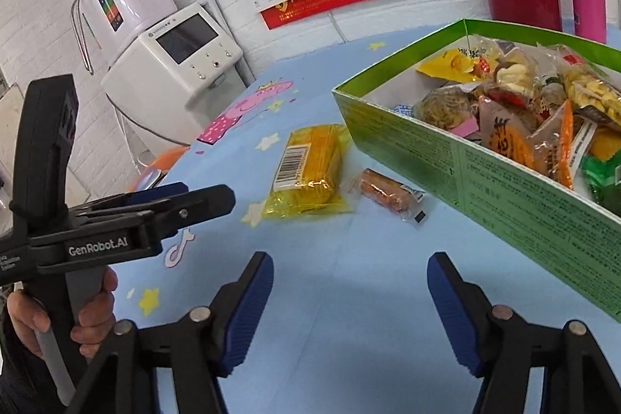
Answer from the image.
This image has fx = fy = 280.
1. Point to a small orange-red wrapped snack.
<386, 192>
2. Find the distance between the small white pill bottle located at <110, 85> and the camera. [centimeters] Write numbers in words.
not visible
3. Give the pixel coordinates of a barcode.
<291, 167>
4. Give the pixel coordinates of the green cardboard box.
<545, 208>
